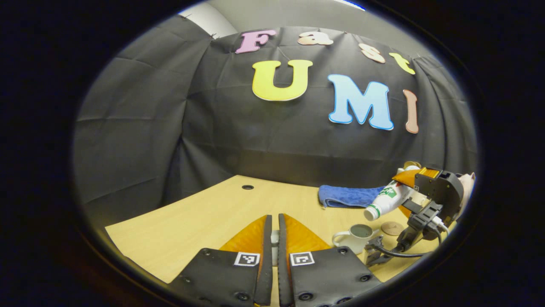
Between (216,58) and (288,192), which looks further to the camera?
(216,58)

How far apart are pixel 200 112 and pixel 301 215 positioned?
31.73 inches

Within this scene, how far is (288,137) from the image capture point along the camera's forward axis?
0.67 m

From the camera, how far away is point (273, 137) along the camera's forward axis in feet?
2.27

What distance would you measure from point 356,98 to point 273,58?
1.962 feet

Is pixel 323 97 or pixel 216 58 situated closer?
pixel 323 97

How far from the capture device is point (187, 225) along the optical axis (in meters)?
0.26

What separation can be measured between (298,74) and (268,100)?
0.848 ft

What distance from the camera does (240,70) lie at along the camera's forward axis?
0.69 metres

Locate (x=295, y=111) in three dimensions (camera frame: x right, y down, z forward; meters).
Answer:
(0.119, -0.258, 0.661)

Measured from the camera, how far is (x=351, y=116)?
586 millimetres

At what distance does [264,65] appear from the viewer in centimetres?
67.3

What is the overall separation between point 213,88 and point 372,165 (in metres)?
1.04

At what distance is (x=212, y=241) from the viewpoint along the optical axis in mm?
226

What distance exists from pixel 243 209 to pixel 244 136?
1.462 ft

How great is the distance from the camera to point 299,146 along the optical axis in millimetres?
664

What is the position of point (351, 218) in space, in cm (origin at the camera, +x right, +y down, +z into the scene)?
(27.4, 24.7, 36.1)

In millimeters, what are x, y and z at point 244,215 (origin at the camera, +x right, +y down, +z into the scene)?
(-88, 211, 373)

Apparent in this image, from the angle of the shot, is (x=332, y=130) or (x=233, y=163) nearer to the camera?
(x=332, y=130)

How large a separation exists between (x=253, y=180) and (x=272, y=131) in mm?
321

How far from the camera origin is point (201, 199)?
0.42 metres
